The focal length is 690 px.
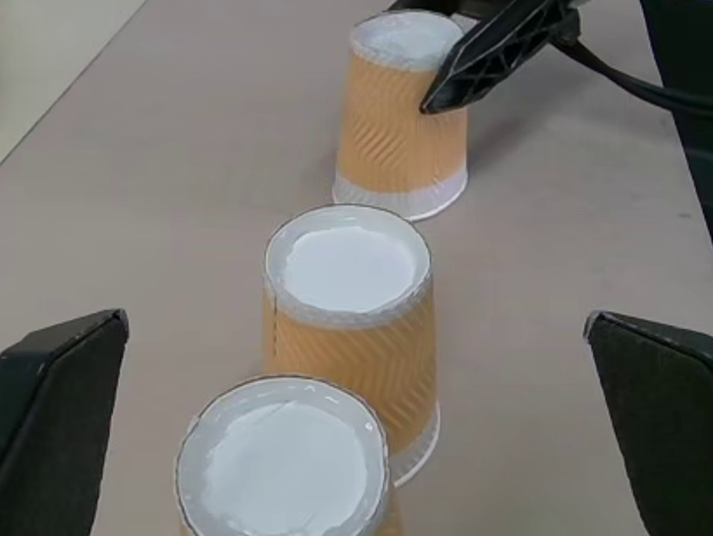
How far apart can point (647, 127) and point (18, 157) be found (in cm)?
37.1

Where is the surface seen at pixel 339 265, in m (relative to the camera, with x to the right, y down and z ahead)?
(-0.005, -0.001, 0.212)

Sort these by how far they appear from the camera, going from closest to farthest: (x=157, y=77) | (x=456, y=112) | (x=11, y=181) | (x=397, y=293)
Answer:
(x=397, y=293) < (x=456, y=112) < (x=11, y=181) < (x=157, y=77)

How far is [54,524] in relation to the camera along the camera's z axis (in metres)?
0.070

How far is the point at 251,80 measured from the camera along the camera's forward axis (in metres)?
0.461

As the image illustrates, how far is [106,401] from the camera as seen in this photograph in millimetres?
89

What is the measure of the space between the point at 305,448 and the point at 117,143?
0.996ft

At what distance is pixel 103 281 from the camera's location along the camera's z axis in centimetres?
32.2

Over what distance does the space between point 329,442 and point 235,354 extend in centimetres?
13.2

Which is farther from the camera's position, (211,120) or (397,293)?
(211,120)

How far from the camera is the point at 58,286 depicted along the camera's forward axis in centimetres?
31.9

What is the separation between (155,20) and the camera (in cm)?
53.6

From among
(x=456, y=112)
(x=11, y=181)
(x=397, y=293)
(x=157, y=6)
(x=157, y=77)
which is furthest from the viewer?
(x=157, y=6)

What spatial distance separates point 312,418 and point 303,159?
9.68 inches

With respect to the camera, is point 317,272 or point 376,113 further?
point 376,113

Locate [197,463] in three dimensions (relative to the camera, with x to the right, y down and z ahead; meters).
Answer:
(-0.038, 0.047, 0.160)

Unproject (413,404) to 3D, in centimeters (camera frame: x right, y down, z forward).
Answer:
(1.8, 4.5, 22.7)

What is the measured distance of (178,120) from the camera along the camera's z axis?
1.397 ft

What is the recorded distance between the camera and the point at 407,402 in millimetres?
224

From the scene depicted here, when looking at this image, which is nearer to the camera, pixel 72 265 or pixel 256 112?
pixel 72 265

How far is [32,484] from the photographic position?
65mm

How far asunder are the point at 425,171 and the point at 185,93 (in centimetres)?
19.9

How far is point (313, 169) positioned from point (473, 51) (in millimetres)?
116
